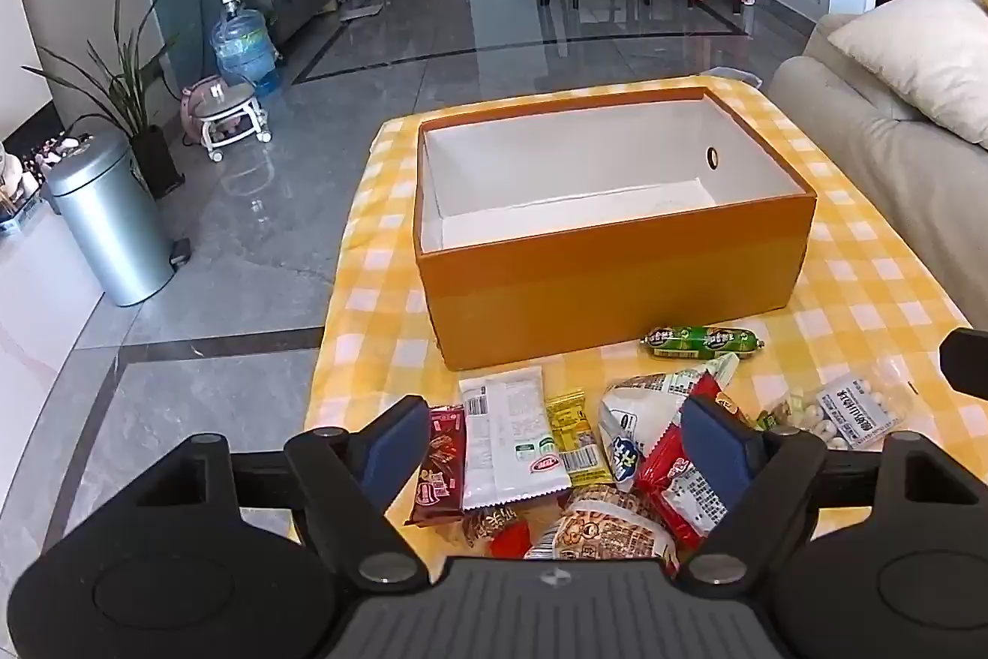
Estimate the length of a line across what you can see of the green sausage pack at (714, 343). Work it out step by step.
Physical size ≈ 9.3 cm
Edges: (641, 341), (763, 345)
Apparent size = √((763 − 641)² + (345 − 341)²) = 122 px
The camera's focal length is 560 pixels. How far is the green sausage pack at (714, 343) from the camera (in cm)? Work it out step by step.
Depth = focal length × physical size / apparent size = 560 × 9.3 / 122 = 42.7 cm
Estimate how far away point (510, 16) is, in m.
2.635
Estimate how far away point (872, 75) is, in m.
0.788
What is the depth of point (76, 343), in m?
1.008
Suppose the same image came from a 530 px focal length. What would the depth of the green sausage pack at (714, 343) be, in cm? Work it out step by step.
Depth = focal length × physical size / apparent size = 530 × 9.3 / 122 = 40.4 cm
